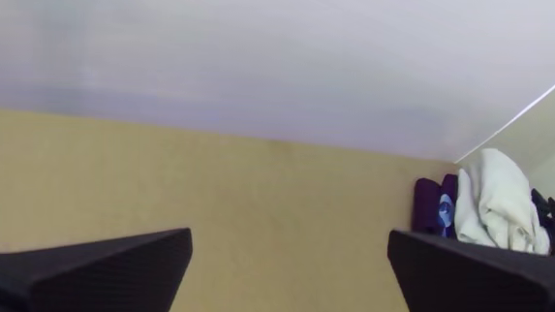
> distance from camera to the white cloth at (x=505, y=201)? Answer in a sentence.
Its depth is about 20.1in.
> Is the surface at (x=174, y=109) nearer than 10in to the camera or not?
No.
> how far is the surface at (x=494, y=185) from the white cloth at (x=505, y=201) in real life
Tell me briefly.
Around 1.5in, point to point.
> Give the depth of the surface at (x=381, y=231) relative to the camera. Answer in a sentence.
It's 23.0in away.
